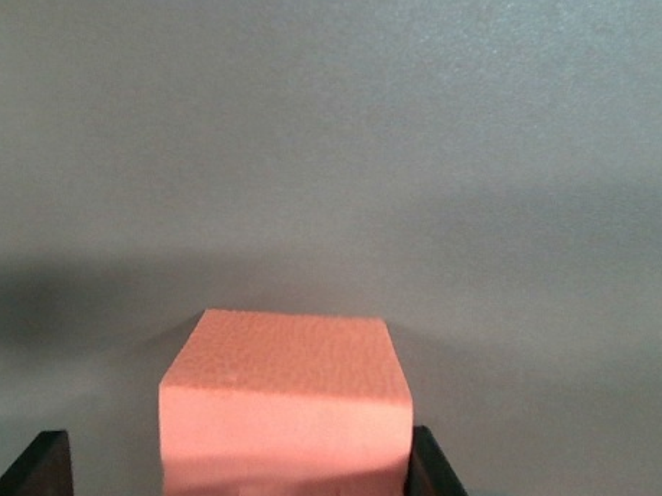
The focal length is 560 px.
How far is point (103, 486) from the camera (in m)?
0.202
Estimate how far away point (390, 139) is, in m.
0.176
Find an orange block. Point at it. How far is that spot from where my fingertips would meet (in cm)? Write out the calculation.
Where the fingertips would meet: pixel (237, 434), depth ≈ 16.4 cm
Orange block: pixel (286, 410), depth ≈ 12.7 cm
Ahead = object depth − fingertip depth = 12.7 − 16.4 = -3.7 cm
Right of the fingertips ≈ 1.4 cm
Down from the fingertips ≈ -1.9 cm
Total distance = √(ahead² + right² + down²) = √((-3.7)² + 1.4² + (-1.9)²) = 4.4 cm
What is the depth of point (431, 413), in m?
0.189
